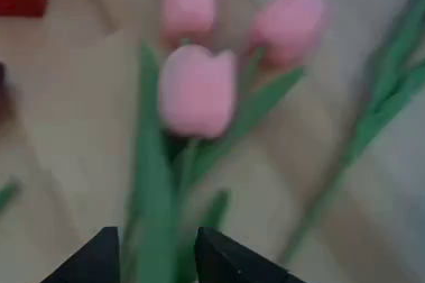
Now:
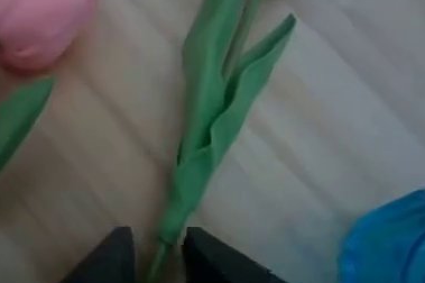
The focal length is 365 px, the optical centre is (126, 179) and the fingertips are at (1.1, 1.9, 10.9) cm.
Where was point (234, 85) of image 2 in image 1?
[402, 82]
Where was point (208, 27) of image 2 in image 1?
[393, 44]
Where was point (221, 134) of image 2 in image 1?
[387, 108]
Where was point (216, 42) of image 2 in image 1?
[396, 52]
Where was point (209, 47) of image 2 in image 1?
[391, 59]
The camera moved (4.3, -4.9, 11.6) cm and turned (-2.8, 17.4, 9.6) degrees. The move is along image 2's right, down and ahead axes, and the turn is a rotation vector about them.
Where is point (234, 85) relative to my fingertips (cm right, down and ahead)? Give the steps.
Same point in image 1: (402, 82)
Lens distortion: too large to triangulate
Estimated depth ≈ 11.4 cm
Right of the camera = (x − centre x) × depth ÷ focal length = (234 − 126) × 11.4 ÷ 365 = 3.4 cm
Down from the camera = (y − centre y) × depth ÷ focal length = (85 − 179) × 11.4 ÷ 365 = -2.9 cm
From the fingertips = (right, down, depth) − fingertips = (3.4, -2.9, 11.4) − (1.1, 1.9, 10.9) = (2.3, -4.8, 0.5) cm
Between the fingers? no
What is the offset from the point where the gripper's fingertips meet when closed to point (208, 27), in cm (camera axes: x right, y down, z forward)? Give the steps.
Same point in image 1: (393, 44)
Lens distortion: too large to triangulate
Estimated depth ≈ 11.4 cm
Right of the camera = (x − centre x) × depth ÷ focal length = (208 − 126) × 11.4 ÷ 365 = 2.6 cm
Down from the camera = (y − centre y) × depth ÷ focal length = (27 − 179) × 11.4 ÷ 365 = -4.7 cm
From the fingertips = (right, down, depth) − fingertips = (2.6, -4.7, 11.4) − (1.1, 1.9, 10.9) = (1.5, -6.6, 0.5) cm
Between the fingers? no
